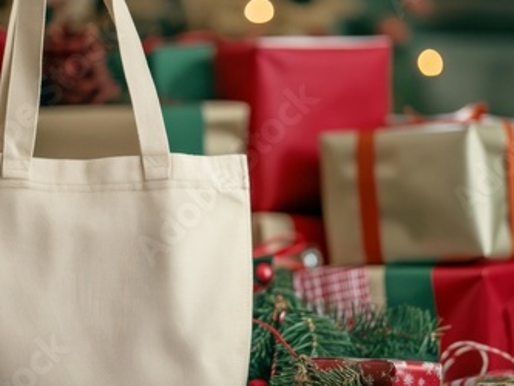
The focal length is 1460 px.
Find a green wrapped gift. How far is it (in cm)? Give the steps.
Position in the image: (182, 71)
Endpoints: (150, 62), (212, 81)
Span in pixels = sqrt((212 - 150)^2 + (81 - 62)^2) = 65 px
Physical span ≈ 8.8 cm
Depth = focal length * physical span / span in pixels = 1460 * 8.8 / 65 = 197.7 cm
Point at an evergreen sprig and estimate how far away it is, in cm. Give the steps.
Position in the image: (389, 331)
Endpoints: (324, 312), (437, 340)
Span in pixels = sqrt((437 - 324)^2 + (340 - 312)^2) = 116 px
Physical span ≈ 13.1 cm
Depth = focal length * physical span / span in pixels = 1460 * 13.1 / 116 = 164.9 cm
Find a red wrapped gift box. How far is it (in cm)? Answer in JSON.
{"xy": [449, 300], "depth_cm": 180.1}
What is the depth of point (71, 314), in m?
1.469
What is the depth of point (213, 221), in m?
1.506
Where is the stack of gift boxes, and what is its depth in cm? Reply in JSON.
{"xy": [391, 192], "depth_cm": 185.4}
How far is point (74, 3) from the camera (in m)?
2.297
